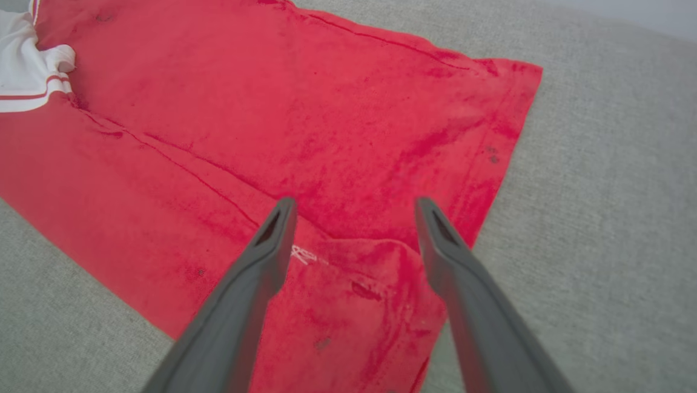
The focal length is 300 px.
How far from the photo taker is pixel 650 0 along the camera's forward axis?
1.037 ft

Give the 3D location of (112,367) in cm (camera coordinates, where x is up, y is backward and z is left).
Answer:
(-8.9, -15.1, 12.3)

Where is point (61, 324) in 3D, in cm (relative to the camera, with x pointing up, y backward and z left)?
(-7.2, -16.2, 16.2)

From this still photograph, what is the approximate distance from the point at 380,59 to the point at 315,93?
0.180 ft

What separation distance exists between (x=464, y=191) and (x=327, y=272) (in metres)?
0.085

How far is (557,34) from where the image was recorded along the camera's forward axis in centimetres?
21.8

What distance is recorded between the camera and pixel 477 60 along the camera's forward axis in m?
0.205

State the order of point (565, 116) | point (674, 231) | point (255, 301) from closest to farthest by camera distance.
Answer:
point (255, 301) → point (674, 231) → point (565, 116)

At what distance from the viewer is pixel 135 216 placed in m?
0.174

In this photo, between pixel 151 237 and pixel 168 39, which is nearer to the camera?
pixel 151 237

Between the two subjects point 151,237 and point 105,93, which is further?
point 105,93

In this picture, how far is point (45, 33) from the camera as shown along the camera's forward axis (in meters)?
0.252

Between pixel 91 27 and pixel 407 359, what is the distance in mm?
370

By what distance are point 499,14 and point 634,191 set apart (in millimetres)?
168

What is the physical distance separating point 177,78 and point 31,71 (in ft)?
0.399

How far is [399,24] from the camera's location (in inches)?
9.11

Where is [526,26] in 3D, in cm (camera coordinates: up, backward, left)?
(13.5, -22.4, -14.1)

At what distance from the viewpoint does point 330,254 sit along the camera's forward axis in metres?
0.148

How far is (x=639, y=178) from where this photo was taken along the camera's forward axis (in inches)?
6.40

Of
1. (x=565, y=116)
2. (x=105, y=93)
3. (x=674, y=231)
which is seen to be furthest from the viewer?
(x=105, y=93)

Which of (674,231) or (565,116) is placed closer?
(674,231)

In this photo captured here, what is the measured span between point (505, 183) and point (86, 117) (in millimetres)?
280

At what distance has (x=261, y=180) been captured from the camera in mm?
176
